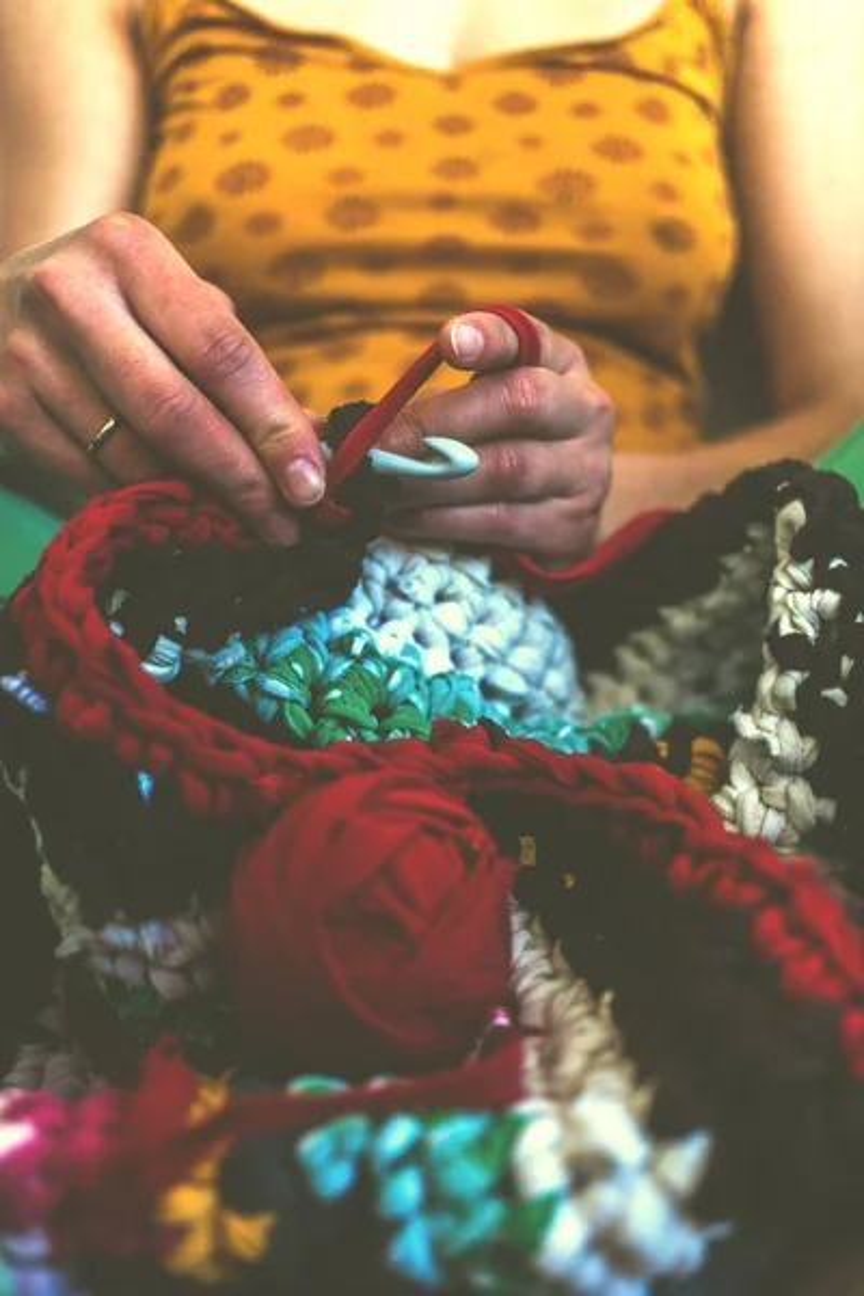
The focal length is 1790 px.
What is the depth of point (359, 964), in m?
0.448
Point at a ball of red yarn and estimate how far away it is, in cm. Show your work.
Location: (368, 929)
Opposite edges: (297, 1072), (437, 789)
Size in pixels = √((437 − 297)² + (1072 − 789)²) = 316 px
True size ≈ 8.0 cm
Depth = focal length × true size ÷ size in pixels = 1790 × 8.0 ÷ 316 = 45.3 cm
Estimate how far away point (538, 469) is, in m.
0.655
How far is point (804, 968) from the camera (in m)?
0.433
